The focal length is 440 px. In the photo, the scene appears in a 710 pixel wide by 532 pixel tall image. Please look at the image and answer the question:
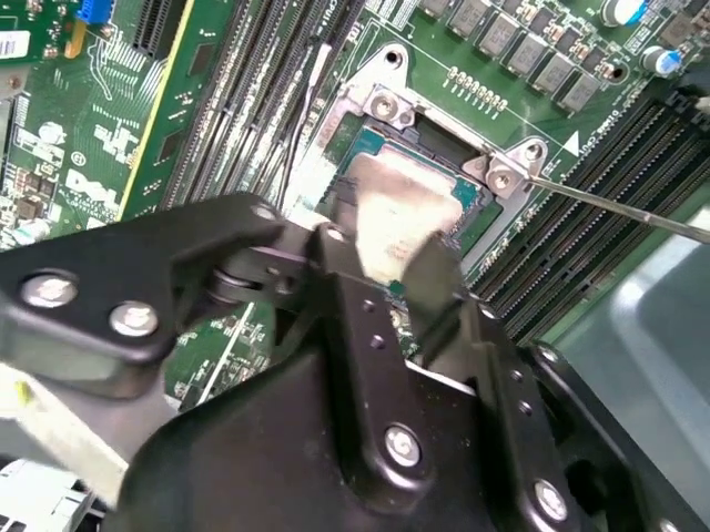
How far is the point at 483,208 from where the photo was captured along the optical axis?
157 mm

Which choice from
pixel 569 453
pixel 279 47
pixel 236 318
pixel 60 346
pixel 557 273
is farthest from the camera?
pixel 236 318

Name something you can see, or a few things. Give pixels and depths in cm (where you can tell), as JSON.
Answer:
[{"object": "thin lever wire", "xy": [621, 210]}, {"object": "cpu", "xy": [402, 214], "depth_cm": 15.5}, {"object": "dark socket", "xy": [476, 212], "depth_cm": 15.7}]

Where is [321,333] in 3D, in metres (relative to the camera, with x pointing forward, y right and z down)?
(0.086, -0.006, 0.013)

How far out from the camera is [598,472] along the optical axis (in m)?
0.089

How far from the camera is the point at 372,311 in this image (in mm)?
85

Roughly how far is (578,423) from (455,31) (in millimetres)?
111

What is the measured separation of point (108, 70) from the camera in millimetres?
145

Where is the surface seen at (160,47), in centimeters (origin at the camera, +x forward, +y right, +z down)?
(13.1, -5.8, -6.5)

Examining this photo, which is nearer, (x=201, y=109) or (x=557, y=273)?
(x=201, y=109)

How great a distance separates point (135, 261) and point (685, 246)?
177 millimetres

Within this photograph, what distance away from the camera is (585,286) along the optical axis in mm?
169

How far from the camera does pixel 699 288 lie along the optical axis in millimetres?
148

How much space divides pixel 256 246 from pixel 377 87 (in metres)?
0.070

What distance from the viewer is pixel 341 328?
0.079m

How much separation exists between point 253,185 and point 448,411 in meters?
0.109

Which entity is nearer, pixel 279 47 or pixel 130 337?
pixel 130 337

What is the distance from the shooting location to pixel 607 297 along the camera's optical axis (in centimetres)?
17.3
